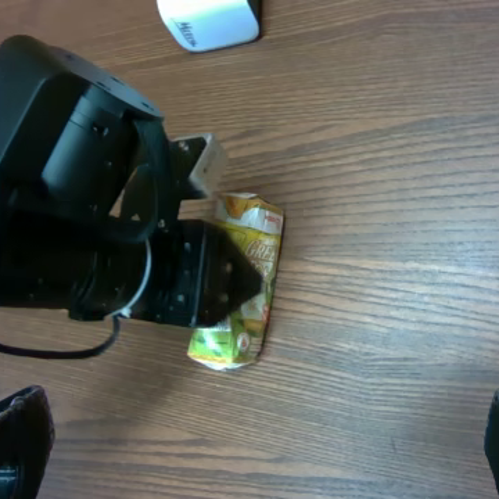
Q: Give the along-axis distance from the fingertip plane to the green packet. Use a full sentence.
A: The forward distance from the fingertips along the tool axis to the green packet is 208 mm.
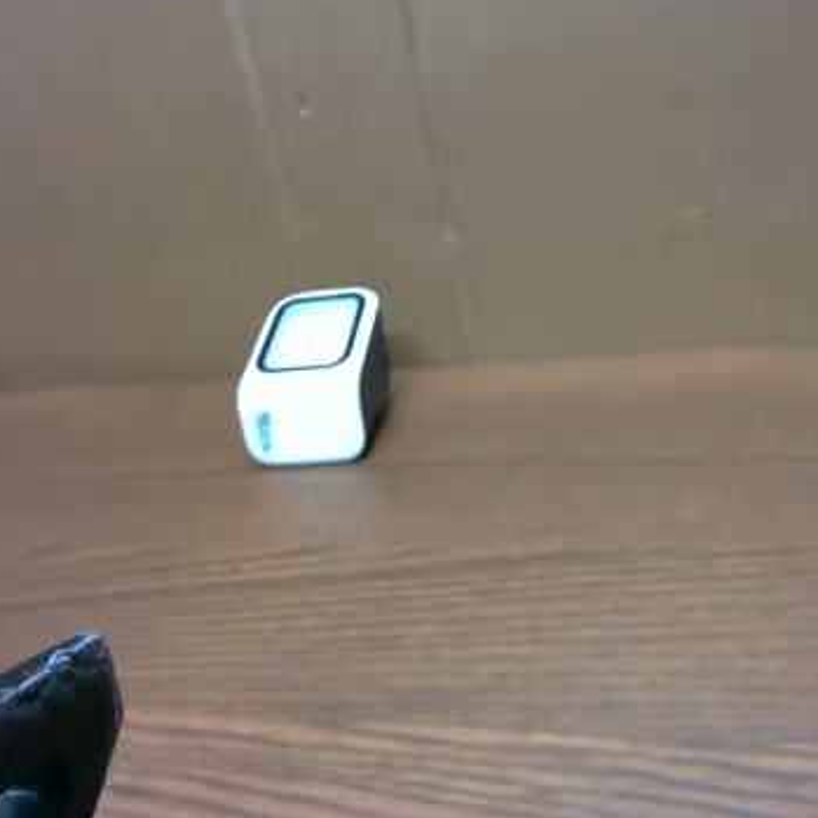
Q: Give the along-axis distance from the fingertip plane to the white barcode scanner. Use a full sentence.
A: The forward distance from the fingertips along the tool axis to the white barcode scanner is 400 mm.
